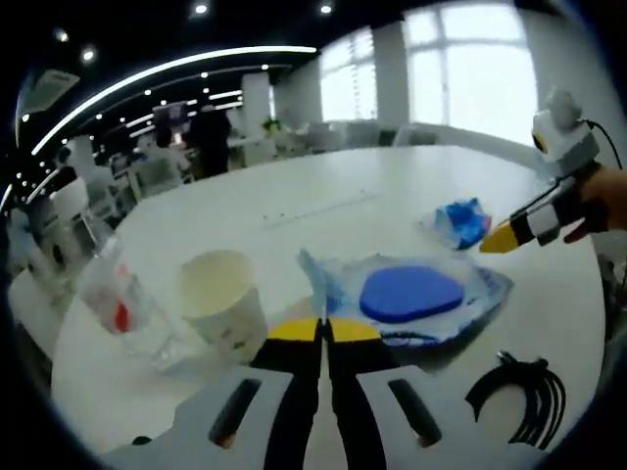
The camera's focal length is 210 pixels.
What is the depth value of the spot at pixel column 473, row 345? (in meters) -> about 0.129 meters
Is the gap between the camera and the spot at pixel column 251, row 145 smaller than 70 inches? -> no
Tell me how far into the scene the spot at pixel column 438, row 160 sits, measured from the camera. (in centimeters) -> about 83.7 centimeters
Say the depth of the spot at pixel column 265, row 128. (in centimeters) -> about 307.2 centimeters
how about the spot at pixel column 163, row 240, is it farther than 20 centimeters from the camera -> yes
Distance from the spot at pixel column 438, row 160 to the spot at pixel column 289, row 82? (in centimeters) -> about 588.5 centimeters
